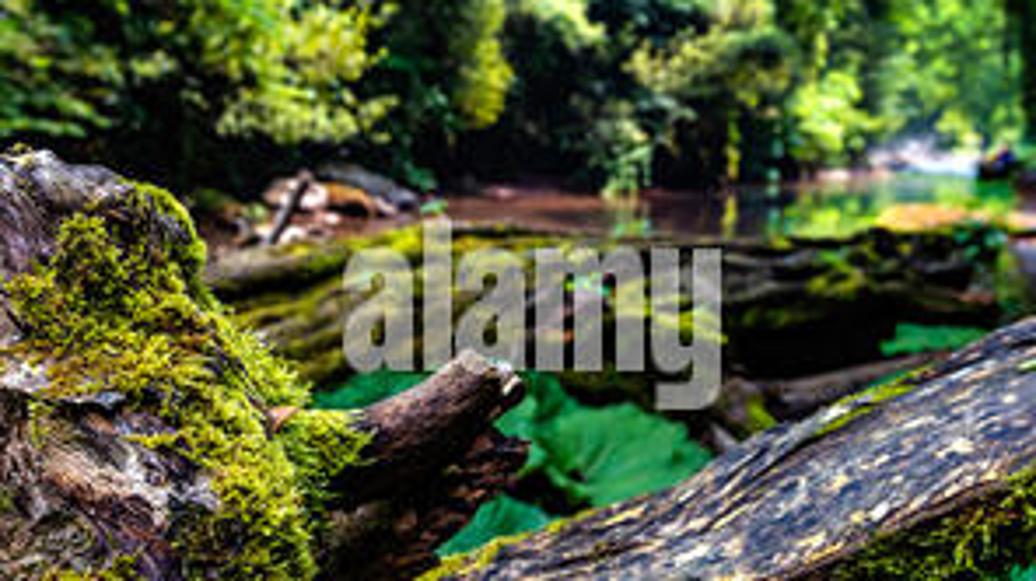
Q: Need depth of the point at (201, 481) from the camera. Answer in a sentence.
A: Seen from the camera, the point at (201, 481) lies at a depth of 57.3 centimetres.
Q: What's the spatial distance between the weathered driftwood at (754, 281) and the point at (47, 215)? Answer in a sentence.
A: The estimated distance from the point at (47, 215) to the weathered driftwood at (754, 281) is 165.0 centimetres.
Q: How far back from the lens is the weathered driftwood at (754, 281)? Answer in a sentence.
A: The z-distance from the camera to the weathered driftwood at (754, 281) is 202.0 centimetres.
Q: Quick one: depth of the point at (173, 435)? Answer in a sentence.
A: From where the picture was taken, the point at (173, 435) is about 57.9 centimetres away.
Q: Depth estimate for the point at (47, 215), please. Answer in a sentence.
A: The camera's distance to the point at (47, 215) comes out to 62.8 centimetres.
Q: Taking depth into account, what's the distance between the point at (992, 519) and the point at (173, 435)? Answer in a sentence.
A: The segment joining the point at (992, 519) and the point at (173, 435) has a length of 56.7 centimetres.
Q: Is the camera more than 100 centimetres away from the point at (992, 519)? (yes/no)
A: no
